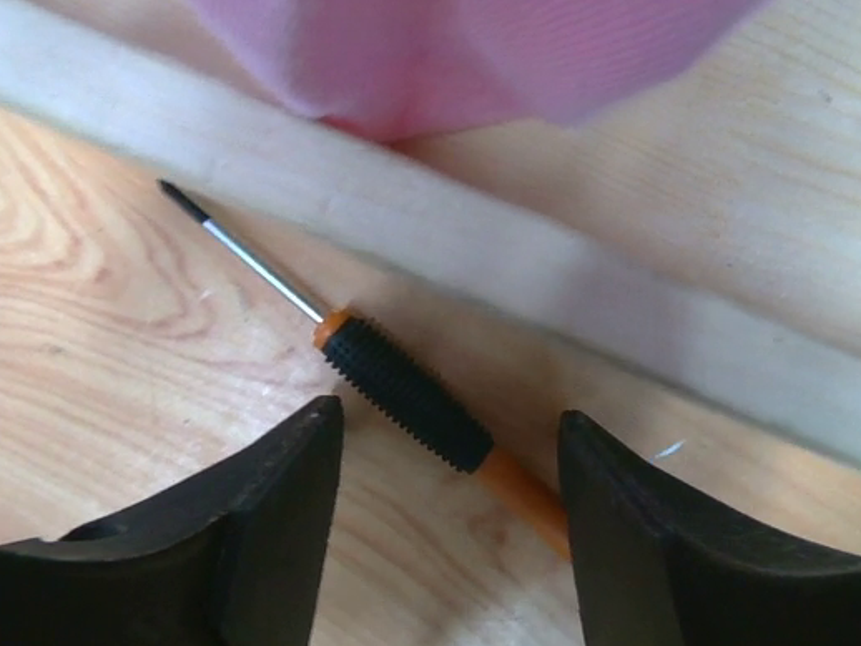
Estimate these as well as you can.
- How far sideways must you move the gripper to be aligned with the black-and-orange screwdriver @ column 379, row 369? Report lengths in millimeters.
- left: 15 millimeters
